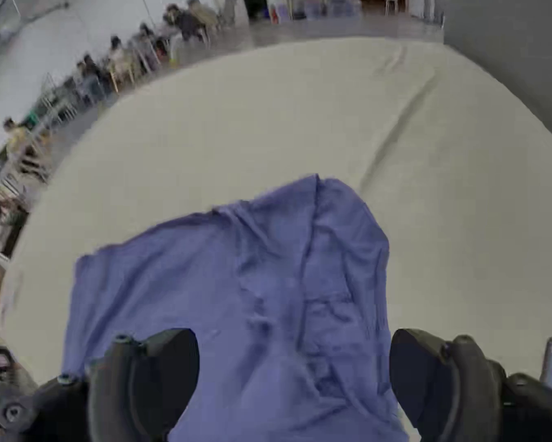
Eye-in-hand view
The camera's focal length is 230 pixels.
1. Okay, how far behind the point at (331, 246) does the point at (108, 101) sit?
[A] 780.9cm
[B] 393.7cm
[B] 393.7cm
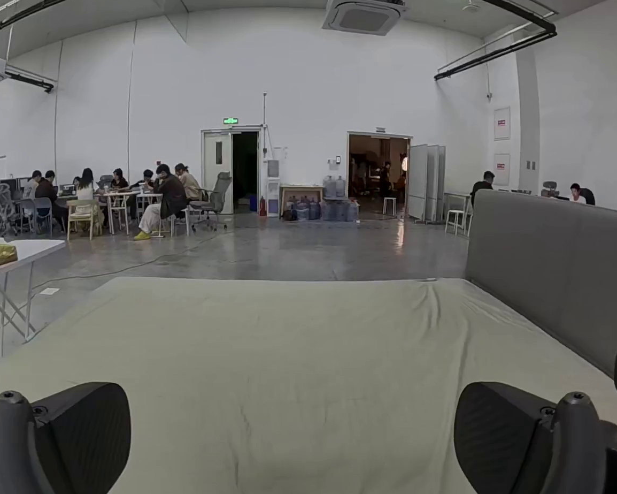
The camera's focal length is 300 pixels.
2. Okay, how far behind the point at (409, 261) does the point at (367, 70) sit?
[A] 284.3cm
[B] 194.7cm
[A] 284.3cm
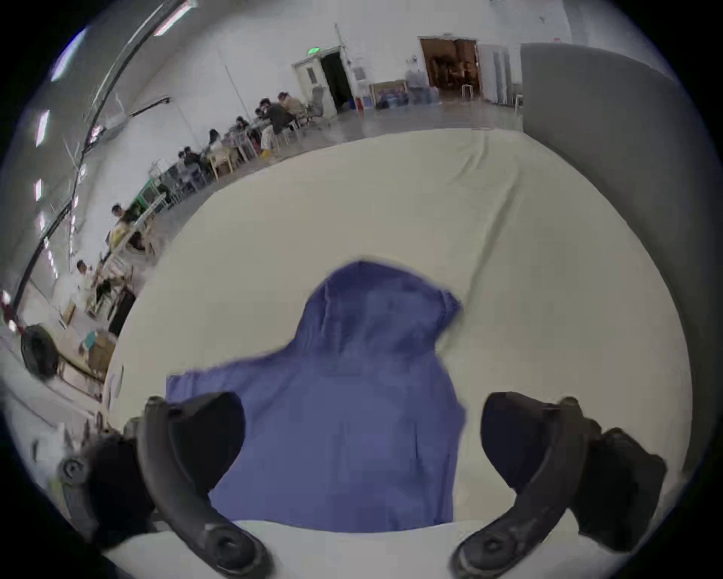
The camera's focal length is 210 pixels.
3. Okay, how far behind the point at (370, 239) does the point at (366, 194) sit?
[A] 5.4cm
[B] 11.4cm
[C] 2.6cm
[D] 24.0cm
[B] 11.4cm
